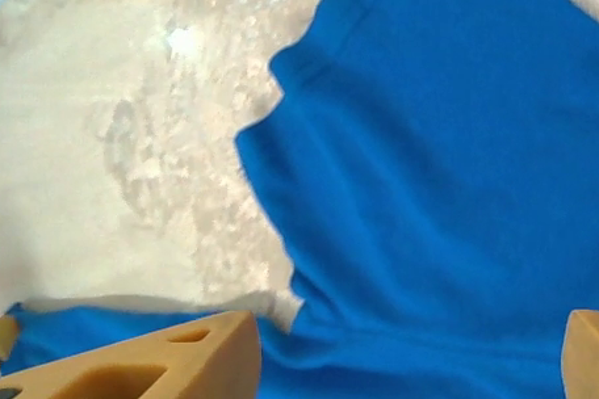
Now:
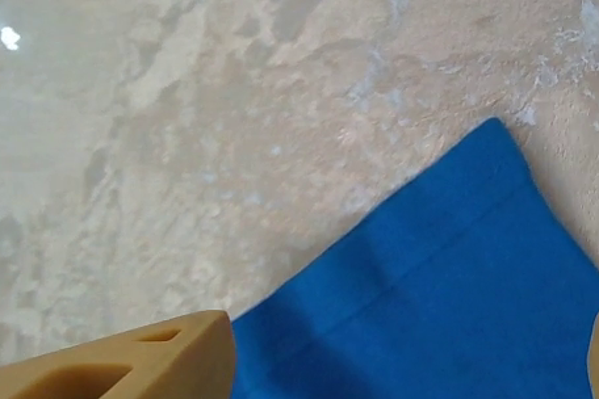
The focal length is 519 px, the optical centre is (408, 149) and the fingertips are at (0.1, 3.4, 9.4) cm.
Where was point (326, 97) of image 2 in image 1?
out of view
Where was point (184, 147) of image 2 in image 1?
out of view
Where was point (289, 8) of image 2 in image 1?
out of view
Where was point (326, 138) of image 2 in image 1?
out of view
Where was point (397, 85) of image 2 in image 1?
out of view
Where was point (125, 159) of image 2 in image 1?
[187, 17]
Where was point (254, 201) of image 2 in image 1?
[275, 0]
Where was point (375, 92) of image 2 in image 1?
out of view
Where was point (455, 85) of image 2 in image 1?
out of view
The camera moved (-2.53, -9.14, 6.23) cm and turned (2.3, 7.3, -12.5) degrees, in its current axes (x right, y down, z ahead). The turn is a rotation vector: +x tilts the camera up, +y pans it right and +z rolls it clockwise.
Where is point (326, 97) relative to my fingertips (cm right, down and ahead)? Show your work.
In image 1: out of view, so can't triangulate
Depth ≈ 15.9 cm
Right of the camera = (x - centre x) · depth / focal length = (326 - 408) · 15.9 / 519 = -2.5 cm
Down from the camera = (y - centre y) · depth / focal length = (97 - 149) · 15.9 / 519 = -1.6 cm
From the fingertips = (right, down, depth) - fingertips = (-2.5, -1.6, 15.9) - (0.1, 3.4, 9.4) = (-2.6, -5.0, 6.5) cm
Between the fingers? no
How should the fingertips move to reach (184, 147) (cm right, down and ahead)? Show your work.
In image 1: out of view, so can't triangulate
Depth ≈ 18.6 cm
Right of the camera = (x - centre x) · depth / focal length = (184 - 408) · 18.6 / 519 = -8.0 cm
Down from the camera = (y - centre y) · depth / focal length = (147 - 149) · 18.6 / 519 = -0.1 cm
From the fingertips = (right, down, depth) - fingertips = (-8.0, -0.1, 18.6) - (0.1, 3.4, 9.4) = (-8.1, -3.5, 9.2) cm
Between the fingers? no
